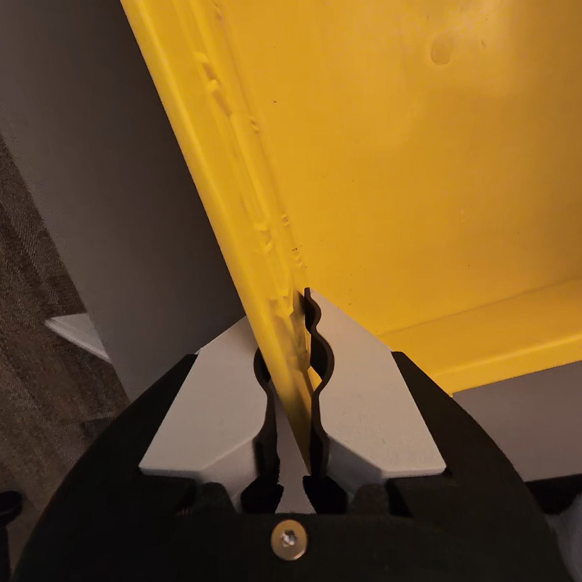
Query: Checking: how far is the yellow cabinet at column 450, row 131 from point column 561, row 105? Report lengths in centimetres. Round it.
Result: Around 5cm
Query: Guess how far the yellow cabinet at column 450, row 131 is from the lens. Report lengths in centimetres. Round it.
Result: Around 16cm
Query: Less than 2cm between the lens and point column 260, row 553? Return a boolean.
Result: False
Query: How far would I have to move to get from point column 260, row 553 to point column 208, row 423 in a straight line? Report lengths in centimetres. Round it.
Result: Around 3cm
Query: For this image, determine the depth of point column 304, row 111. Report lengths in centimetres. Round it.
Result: Around 16cm
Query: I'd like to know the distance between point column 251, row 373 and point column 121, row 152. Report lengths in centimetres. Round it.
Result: Around 15cm
